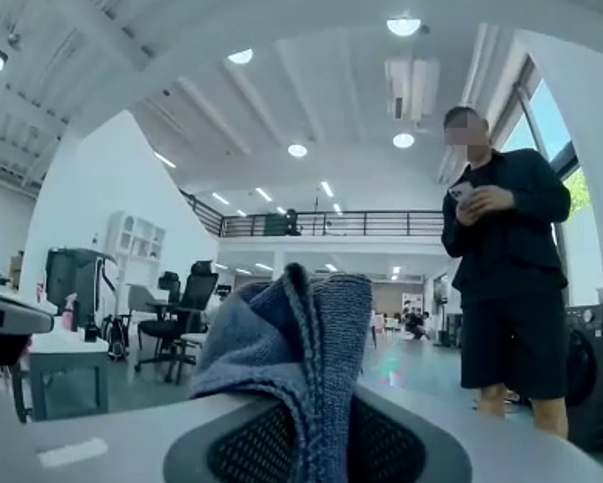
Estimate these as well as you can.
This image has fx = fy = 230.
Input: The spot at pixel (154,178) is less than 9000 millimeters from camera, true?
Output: yes
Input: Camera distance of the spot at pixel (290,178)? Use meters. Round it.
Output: 7.72 meters from the camera.
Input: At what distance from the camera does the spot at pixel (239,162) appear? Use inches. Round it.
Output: The spot at pixel (239,162) sits about 322 inches away.
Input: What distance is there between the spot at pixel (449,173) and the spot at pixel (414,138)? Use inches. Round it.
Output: That's roughly 59 inches.
